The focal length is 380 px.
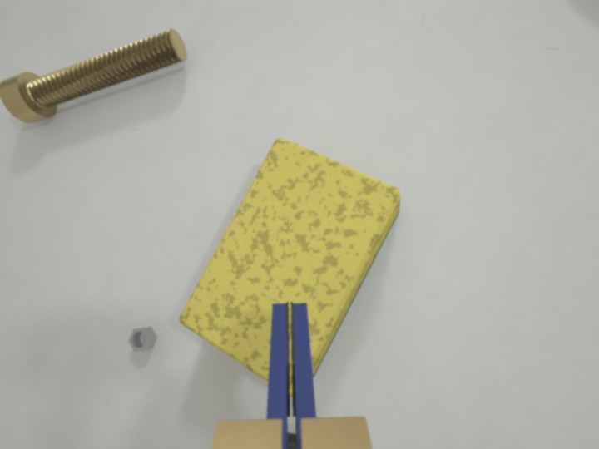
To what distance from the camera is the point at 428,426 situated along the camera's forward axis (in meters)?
0.185

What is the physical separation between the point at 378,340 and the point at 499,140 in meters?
0.123

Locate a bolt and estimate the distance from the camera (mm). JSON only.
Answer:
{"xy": [88, 76], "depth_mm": 246}

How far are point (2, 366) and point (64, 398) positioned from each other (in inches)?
2.10

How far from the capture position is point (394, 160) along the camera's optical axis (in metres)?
0.212

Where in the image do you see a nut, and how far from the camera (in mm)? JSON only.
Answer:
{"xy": [136, 340], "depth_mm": 226}

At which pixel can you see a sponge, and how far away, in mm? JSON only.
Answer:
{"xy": [291, 254], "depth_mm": 178}

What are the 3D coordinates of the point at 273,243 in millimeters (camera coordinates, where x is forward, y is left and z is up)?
(181, 12, -9)

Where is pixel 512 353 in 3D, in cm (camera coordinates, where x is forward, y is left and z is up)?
(18.2, -10.2, -6.2)

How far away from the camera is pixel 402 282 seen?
200 millimetres

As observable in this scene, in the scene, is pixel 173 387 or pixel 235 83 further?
pixel 235 83

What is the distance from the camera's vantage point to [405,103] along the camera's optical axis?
0.216 meters

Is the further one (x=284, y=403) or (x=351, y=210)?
(x=351, y=210)

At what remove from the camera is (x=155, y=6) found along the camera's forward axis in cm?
27.2

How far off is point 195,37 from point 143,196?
0.373ft

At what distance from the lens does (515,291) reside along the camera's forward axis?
0.612 ft

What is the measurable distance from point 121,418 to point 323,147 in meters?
0.198

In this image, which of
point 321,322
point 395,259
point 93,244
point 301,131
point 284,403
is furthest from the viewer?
point 93,244

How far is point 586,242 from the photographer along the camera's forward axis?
183mm

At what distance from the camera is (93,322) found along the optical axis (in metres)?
0.239
